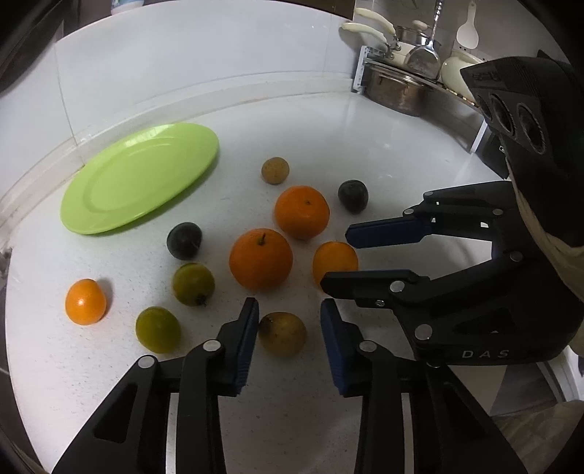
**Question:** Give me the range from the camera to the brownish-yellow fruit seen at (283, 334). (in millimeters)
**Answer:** Approximately 106 millimeters.

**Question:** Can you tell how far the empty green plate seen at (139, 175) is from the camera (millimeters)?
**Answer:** 213 millimeters from the camera.

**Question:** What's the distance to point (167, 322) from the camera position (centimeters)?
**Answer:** Point (167, 322) sits about 10.9 centimeters away.

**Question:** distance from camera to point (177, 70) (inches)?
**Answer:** Roughly 10.2 inches from the viewpoint.

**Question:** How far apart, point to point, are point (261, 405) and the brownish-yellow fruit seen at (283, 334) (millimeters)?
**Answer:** It's about 47 millimeters.

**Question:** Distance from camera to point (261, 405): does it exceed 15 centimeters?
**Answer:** no

